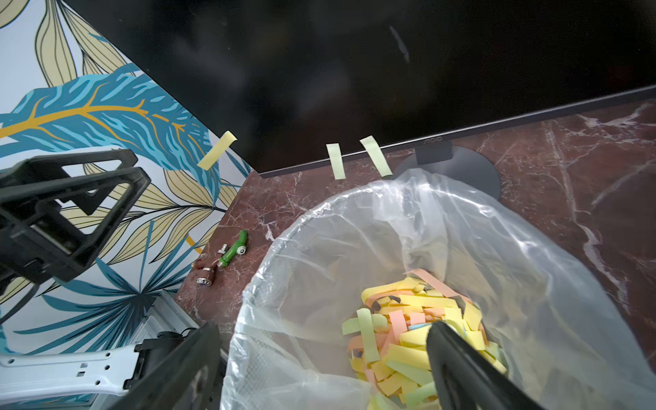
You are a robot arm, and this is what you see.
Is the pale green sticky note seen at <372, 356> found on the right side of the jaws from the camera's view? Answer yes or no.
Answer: Yes
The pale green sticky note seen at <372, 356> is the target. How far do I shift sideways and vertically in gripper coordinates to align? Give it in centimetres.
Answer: Right 6.9 cm; down 24.1 cm
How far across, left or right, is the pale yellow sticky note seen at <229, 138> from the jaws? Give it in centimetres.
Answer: Left 15.1 cm
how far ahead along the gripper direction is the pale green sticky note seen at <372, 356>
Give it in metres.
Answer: 0.138 m
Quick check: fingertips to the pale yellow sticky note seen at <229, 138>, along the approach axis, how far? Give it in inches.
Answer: 12.0 in
